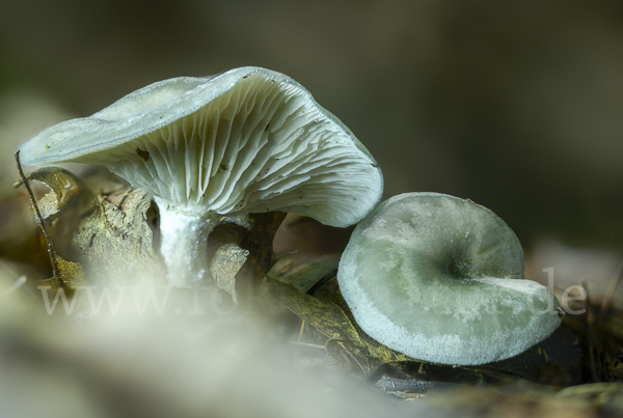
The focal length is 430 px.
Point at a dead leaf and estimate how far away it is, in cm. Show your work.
Pixel: (120, 240)
Endpoints: (111, 194), (128, 283)
Size in pixels = √((128 - 111)² + (283 - 194)²) = 91 px
Physical size ≈ 1.5 cm
Depth = focal length × physical size / size in pixels = 430 × 1.5 / 91 = 7.1 cm
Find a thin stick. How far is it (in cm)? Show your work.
Pixel: (41, 223)
Endpoints: (16, 152), (62, 287)
Size in pixels = √((62 - 16)² + (287 - 152)²) = 143 px
Physical size ≈ 2.0 cm
Depth = focal length × physical size / size in pixels = 430 × 2.0 / 143 = 6.0 cm
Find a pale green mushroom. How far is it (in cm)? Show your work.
Pixel: (222, 158)
Endpoints: (26, 142), (378, 170)
Size in pixels = √((378 - 26)² + (170 - 142)²) = 353 px
Physical size ≈ 5.1 cm
Depth = focal length × physical size / size in pixels = 430 × 5.1 / 353 = 6.2 cm
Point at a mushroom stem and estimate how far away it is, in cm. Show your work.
Pixel: (185, 242)
Endpoints: (183, 209), (188, 285)
Size in pixels = √((188 - 183)² + (285 - 209)²) = 76 px
Physical size ≈ 1.2 cm
Depth = focal length × physical size / size in pixels = 430 × 1.2 / 76 = 6.8 cm
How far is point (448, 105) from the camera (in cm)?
7.6
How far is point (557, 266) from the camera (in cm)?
7.7
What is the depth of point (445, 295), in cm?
5.8
